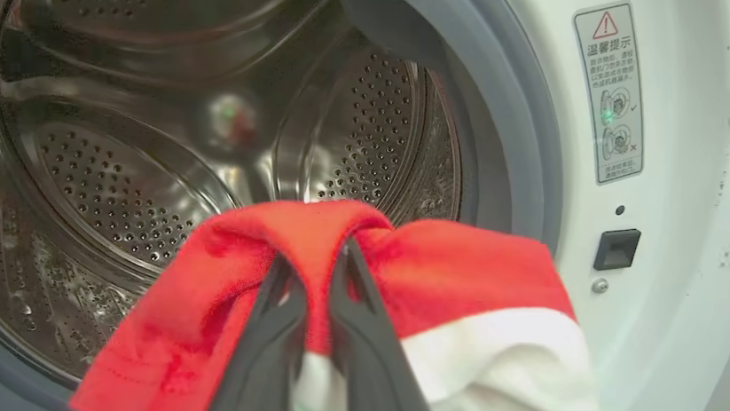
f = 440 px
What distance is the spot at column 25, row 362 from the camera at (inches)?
9.6
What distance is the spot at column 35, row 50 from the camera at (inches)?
15.2
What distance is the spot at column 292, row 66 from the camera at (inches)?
17.5
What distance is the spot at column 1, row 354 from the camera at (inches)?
9.0
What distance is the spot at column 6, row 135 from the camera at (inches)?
15.9
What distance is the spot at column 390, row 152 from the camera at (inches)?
20.2
